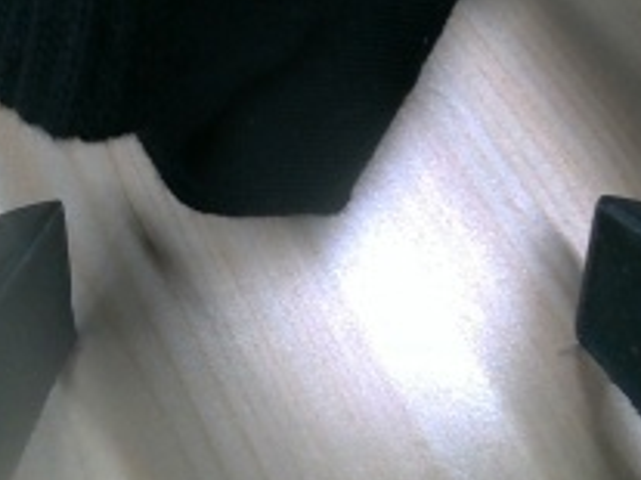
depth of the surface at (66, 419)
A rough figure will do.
10 cm

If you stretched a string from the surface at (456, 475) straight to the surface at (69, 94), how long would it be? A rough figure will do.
8 cm

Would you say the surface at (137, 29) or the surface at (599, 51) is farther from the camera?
The surface at (599, 51)

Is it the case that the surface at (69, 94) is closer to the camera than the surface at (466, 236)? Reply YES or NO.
YES

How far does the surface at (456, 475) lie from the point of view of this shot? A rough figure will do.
10 cm

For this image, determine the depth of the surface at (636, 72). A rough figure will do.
12 cm

